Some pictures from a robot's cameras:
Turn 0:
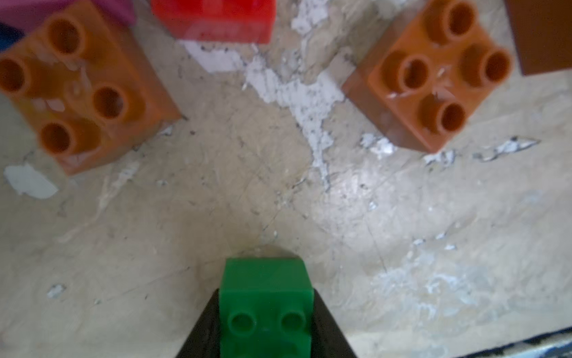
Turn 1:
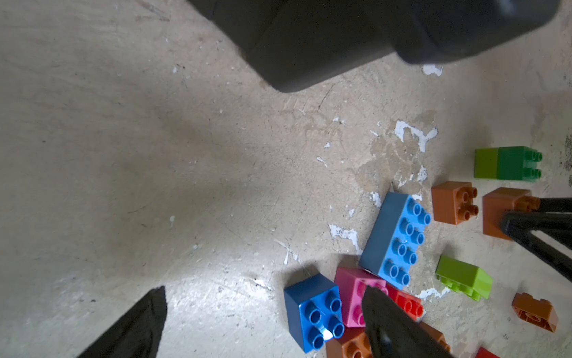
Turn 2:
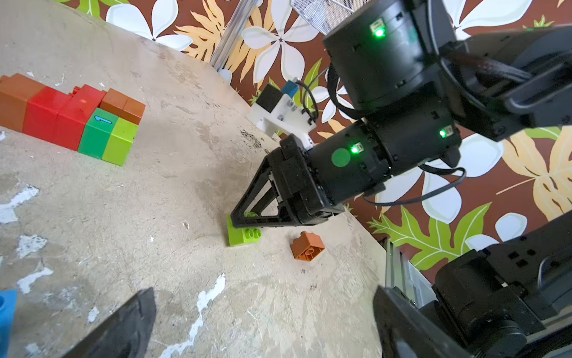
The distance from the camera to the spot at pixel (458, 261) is 12.5 inches.
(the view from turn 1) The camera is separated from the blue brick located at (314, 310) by 5.7 inches.
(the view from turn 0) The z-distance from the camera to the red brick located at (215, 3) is 2.2 inches.
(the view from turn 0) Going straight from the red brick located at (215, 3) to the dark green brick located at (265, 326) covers 3.6 inches.
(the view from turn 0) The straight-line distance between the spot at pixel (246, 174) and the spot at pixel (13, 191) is 3.4 inches.
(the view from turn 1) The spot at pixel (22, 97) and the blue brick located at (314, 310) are 7.0 inches apart.
